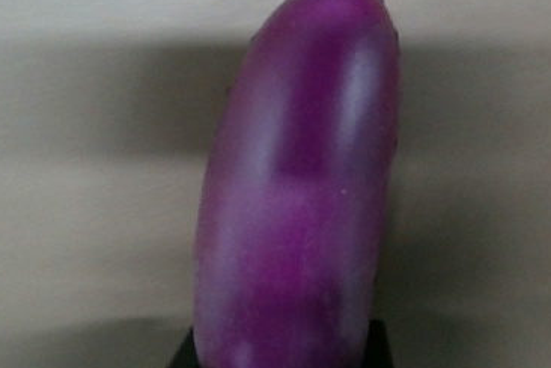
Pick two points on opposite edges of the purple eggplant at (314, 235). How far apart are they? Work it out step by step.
Actual size ≈ 3.6 cm
Edges: (198, 219), (378, 245)
Size in pixels = √((378 - 198)² + (245 - 219)²) = 182 px
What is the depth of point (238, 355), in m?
0.113
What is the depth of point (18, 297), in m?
0.149
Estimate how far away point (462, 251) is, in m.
0.162
